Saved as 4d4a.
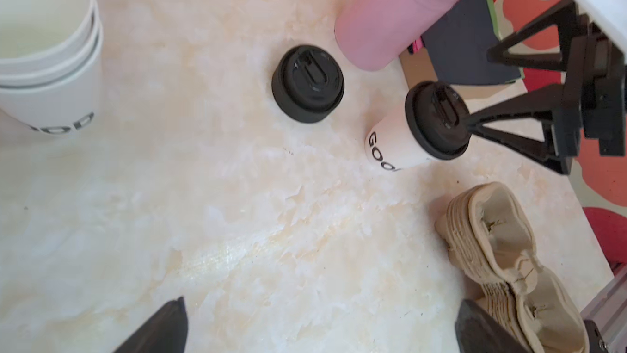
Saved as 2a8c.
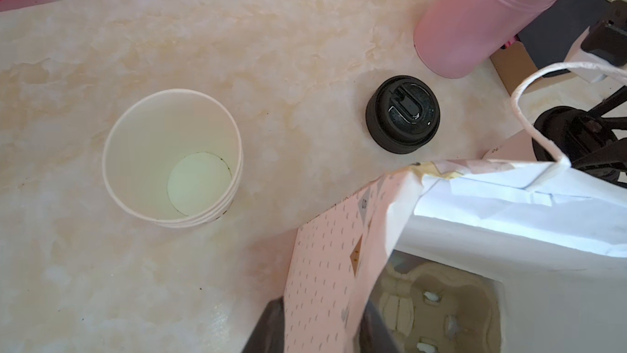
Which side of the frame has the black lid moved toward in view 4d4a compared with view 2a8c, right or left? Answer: Left.
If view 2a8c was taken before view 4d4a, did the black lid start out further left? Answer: No.
